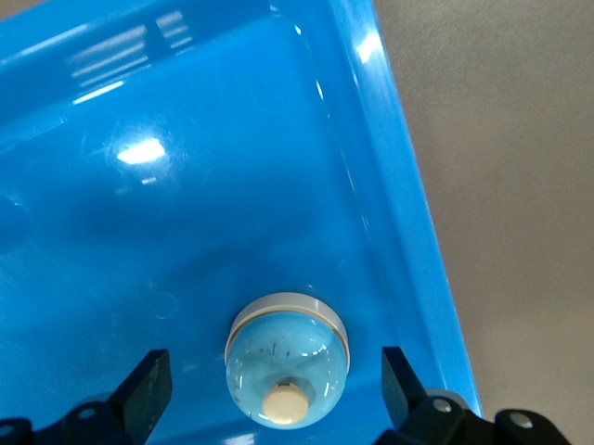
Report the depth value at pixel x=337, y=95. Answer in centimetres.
Close to 15.2 cm.

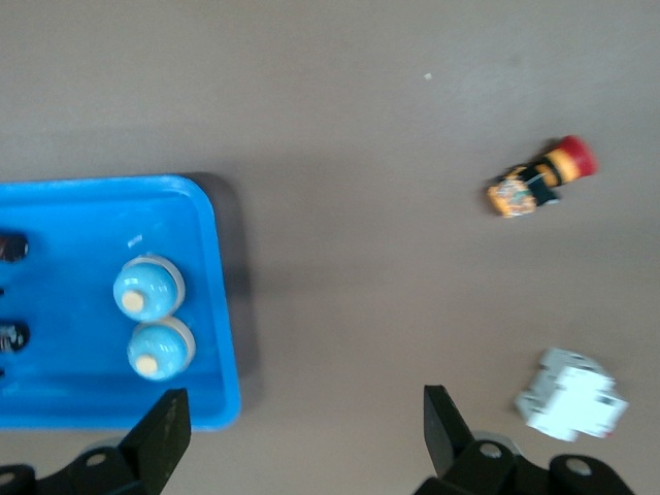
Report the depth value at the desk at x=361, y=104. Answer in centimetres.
Close to 34.4 cm.

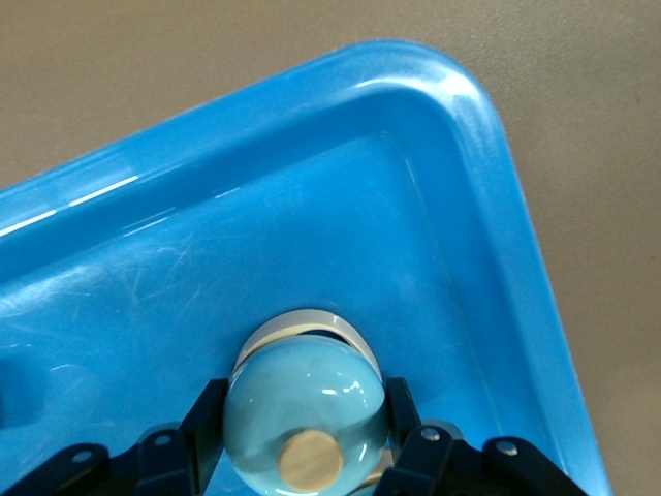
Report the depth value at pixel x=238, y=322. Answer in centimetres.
Close to 15.7 cm.

